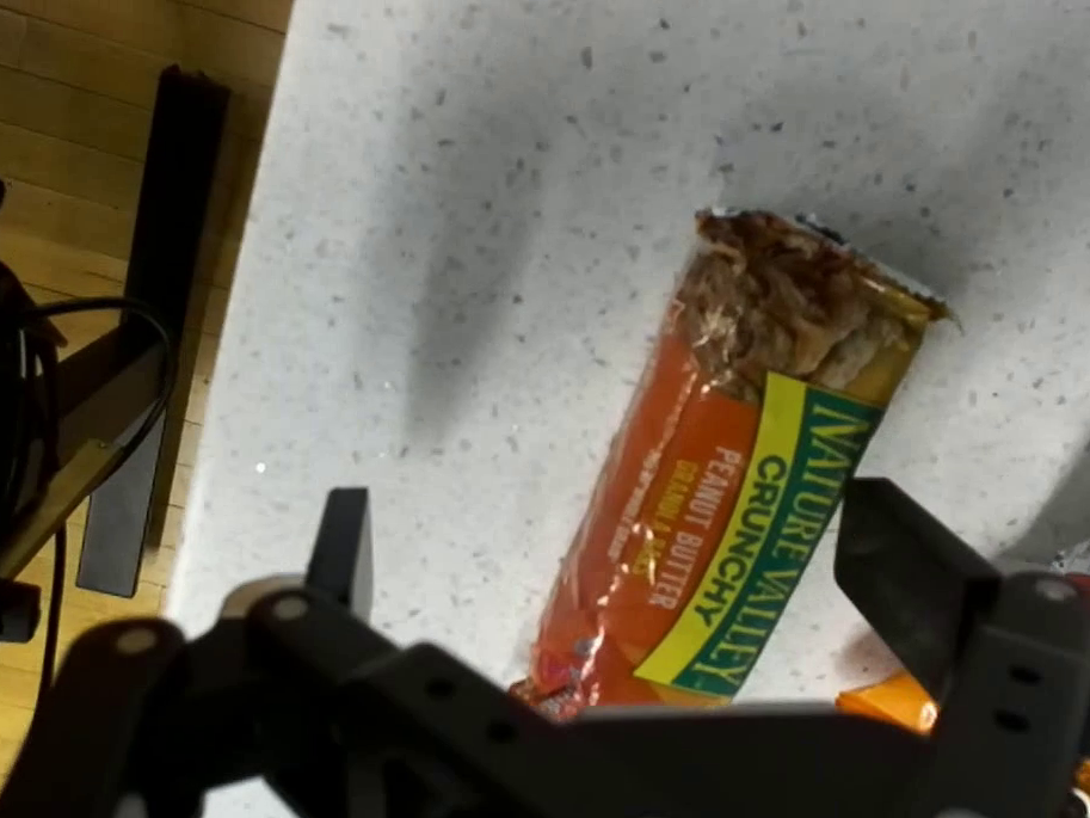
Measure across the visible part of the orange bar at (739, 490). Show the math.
Physical span ≈ 4.3 cm
Edges: (613, 441), (826, 524)
Span in pixels = √((826 − 613)² + (524 − 441)²) = 229 px
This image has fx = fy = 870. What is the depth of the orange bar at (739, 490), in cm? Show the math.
Depth = focal length × physical span / span in pixels = 870 × 4.3 / 229 = 16.3 cm
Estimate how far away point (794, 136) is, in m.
0.17
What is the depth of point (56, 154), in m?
1.00
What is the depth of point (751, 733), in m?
0.09
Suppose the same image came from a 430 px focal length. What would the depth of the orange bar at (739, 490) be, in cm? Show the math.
Depth = focal length × physical span / span in pixels = 430 × 4.3 / 229 = 8.1 cm
